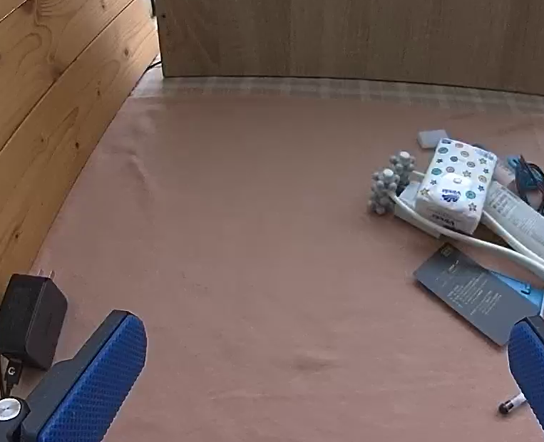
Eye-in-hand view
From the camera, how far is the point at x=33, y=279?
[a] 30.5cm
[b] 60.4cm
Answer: [a] 30.5cm
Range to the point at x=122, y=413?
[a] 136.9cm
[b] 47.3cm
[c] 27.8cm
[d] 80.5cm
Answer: [c] 27.8cm
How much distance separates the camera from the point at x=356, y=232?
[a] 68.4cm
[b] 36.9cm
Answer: [b] 36.9cm
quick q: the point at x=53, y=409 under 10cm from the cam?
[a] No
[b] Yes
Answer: [b] Yes
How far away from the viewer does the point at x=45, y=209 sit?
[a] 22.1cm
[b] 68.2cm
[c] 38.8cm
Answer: [c] 38.8cm
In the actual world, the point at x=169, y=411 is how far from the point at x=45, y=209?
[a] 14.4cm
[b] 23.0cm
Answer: [b] 23.0cm
